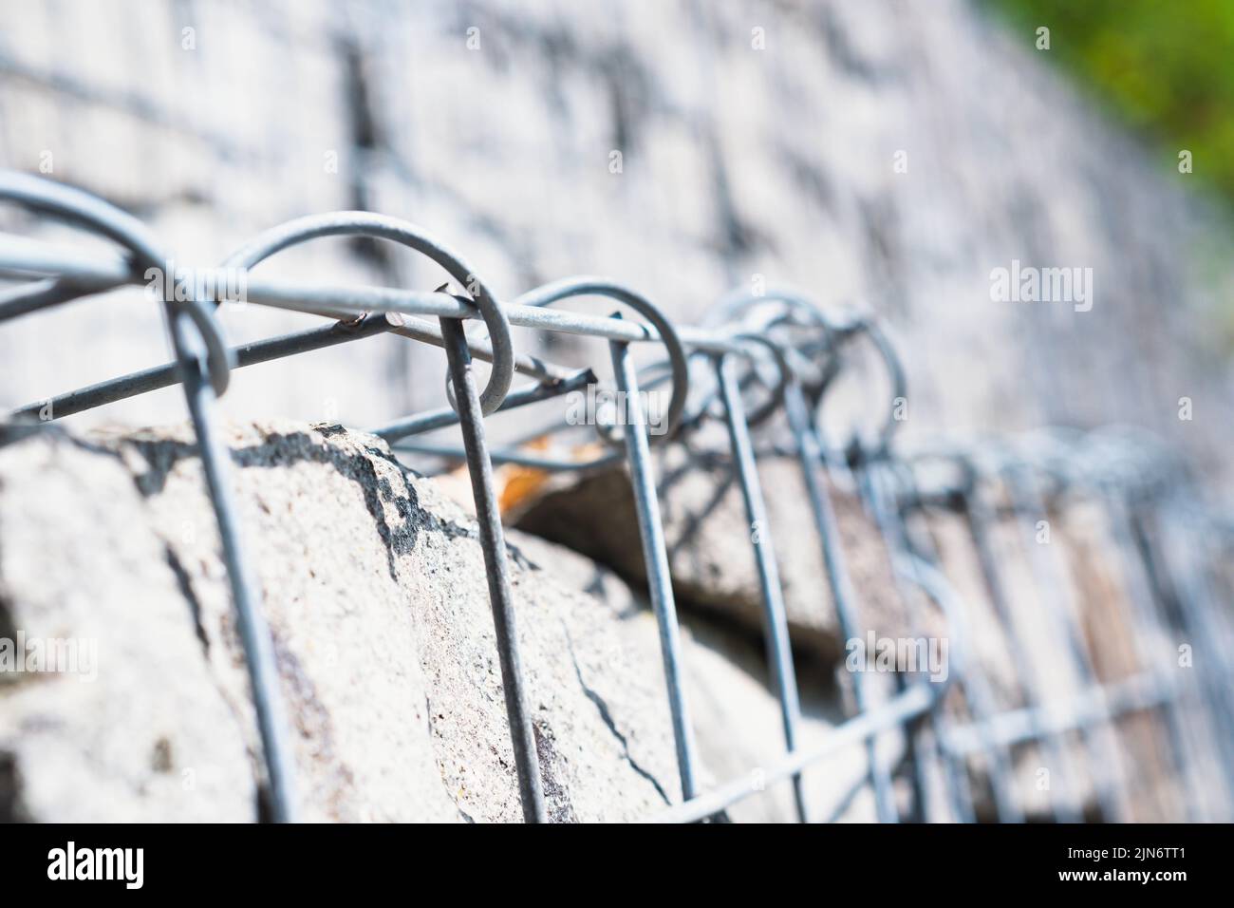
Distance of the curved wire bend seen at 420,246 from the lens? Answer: 37.2 centimetres
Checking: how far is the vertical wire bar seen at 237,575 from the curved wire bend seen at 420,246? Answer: 9.3 centimetres
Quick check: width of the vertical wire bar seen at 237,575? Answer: 0.4 centimetres
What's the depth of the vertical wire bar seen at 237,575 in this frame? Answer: 31.7 centimetres
